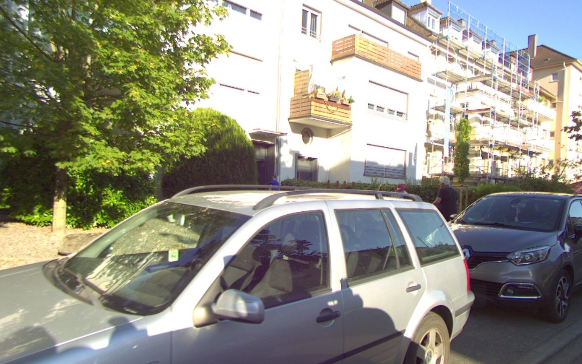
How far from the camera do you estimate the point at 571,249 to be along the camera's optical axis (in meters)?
5.19

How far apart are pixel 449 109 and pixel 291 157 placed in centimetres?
1224

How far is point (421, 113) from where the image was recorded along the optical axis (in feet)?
85.5

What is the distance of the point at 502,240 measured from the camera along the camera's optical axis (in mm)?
5231

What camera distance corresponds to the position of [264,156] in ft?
59.3

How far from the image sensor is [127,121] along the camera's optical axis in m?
7.10

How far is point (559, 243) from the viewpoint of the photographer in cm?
521

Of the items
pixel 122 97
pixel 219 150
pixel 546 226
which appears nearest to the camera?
pixel 546 226

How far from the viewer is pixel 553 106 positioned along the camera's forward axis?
39450 millimetres

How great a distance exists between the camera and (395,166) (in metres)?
22.0

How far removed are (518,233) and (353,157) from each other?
14191 millimetres

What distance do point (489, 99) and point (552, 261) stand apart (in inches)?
1047

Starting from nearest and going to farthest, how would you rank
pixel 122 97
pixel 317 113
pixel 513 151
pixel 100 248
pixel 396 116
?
pixel 100 248 < pixel 122 97 < pixel 317 113 < pixel 396 116 < pixel 513 151

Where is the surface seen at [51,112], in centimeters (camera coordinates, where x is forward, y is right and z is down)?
(636, -373, -105)

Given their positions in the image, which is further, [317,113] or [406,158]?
[406,158]

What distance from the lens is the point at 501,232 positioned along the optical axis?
539 cm

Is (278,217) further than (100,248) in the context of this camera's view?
No

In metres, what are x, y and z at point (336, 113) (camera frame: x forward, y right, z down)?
(18.71, 2.01, -2.90)

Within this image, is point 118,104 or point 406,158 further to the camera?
point 406,158

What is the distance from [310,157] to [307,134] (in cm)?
118

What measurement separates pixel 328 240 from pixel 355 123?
54.2ft

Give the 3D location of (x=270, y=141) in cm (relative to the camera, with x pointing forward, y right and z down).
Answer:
(1771, -89, -167)

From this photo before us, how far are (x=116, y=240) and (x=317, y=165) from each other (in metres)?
17.2
